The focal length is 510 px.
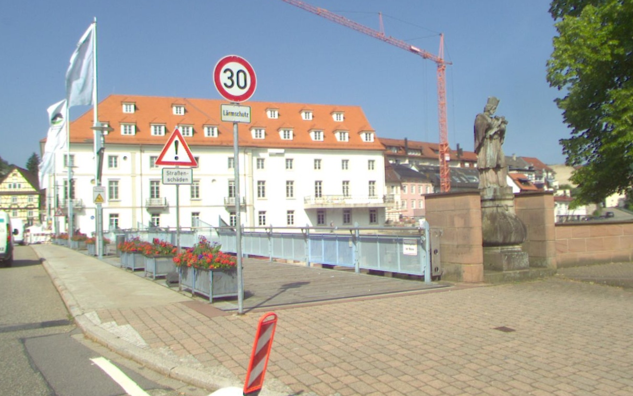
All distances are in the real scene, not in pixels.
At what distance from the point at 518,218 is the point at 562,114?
27.8ft

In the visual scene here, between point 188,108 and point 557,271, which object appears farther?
point 188,108

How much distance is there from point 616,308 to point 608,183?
992cm

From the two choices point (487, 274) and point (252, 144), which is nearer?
point (487, 274)

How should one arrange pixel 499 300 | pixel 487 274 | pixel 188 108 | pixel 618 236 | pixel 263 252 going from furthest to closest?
1. pixel 188 108
2. pixel 263 252
3. pixel 618 236
4. pixel 487 274
5. pixel 499 300

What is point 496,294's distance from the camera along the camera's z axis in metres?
8.28

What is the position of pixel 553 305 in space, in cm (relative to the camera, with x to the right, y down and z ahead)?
(346, 151, 759)

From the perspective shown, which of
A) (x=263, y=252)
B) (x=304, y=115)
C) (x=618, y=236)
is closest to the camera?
(x=618, y=236)

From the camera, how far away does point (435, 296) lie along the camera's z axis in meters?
8.01

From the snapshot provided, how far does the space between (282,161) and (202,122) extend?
36.3ft

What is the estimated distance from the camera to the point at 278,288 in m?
9.00

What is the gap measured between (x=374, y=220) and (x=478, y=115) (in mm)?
60048

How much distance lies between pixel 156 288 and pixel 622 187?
15206mm

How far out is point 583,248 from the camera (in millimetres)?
11807

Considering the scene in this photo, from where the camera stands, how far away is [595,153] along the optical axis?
54.1 feet

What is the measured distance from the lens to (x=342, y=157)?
6666 cm

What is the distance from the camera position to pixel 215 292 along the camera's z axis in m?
7.54

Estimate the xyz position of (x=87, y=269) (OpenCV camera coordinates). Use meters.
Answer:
(-6.09, 1.84, 13.40)

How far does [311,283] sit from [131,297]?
324 cm

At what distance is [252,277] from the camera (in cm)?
1093

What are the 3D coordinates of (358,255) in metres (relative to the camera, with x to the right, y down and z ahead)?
(0.92, 1.23, 11.45)

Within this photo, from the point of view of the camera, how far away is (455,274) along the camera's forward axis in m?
9.52

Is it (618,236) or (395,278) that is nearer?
(395,278)
